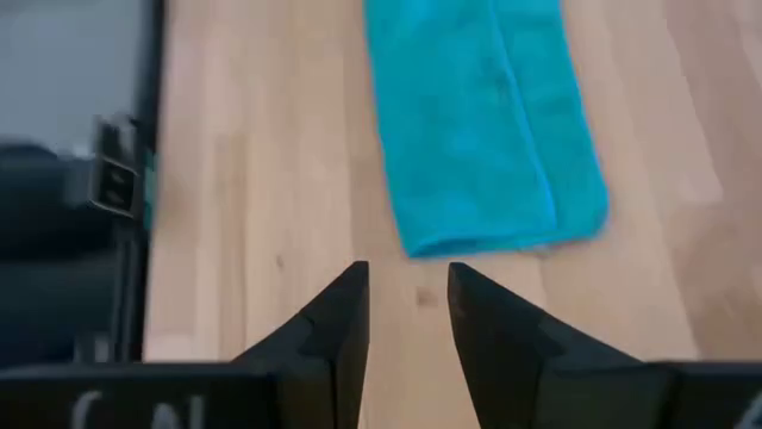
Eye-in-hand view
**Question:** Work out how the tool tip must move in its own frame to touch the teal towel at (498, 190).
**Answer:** right by 0.080 meters, then down by 0.033 meters, then forward by 0.198 meters

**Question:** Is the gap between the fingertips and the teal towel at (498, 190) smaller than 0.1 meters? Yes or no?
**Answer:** no

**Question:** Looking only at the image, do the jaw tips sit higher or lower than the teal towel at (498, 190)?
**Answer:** lower

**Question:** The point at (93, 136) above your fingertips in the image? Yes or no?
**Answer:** yes

